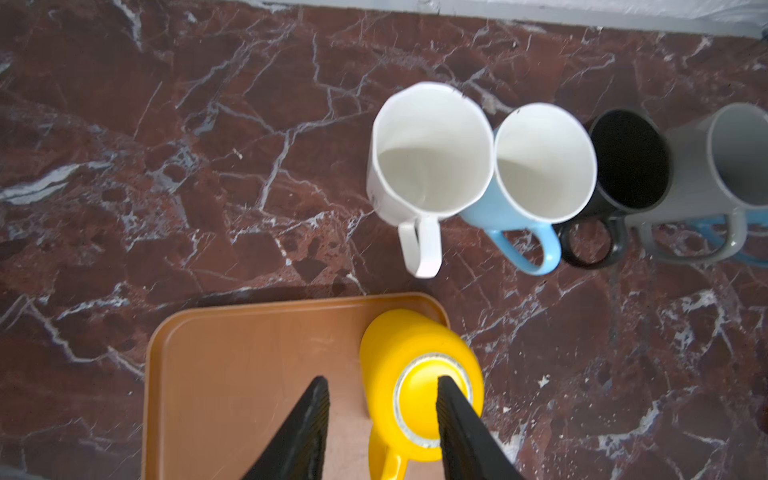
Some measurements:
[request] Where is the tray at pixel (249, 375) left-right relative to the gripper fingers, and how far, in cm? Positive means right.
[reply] -12.0
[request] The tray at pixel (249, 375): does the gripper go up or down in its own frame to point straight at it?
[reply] down
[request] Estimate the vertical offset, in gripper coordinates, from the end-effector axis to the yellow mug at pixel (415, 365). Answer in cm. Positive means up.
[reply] -5.5
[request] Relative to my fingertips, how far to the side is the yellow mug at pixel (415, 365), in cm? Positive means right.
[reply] 2.2
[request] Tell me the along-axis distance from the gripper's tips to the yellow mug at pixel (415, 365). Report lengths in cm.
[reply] 5.7
